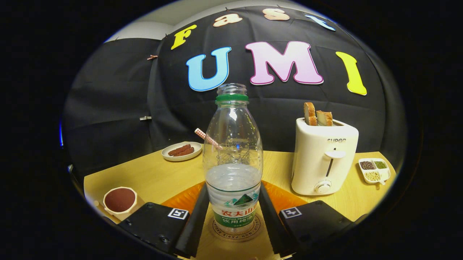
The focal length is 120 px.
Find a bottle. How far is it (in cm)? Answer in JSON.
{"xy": [232, 149], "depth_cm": 9.7}
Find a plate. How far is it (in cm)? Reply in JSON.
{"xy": [195, 144], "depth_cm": 58.2}
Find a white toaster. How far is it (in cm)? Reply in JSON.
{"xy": [325, 148], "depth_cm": 13.7}
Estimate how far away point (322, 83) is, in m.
0.363
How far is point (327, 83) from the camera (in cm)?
34.9
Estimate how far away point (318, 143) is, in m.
0.144
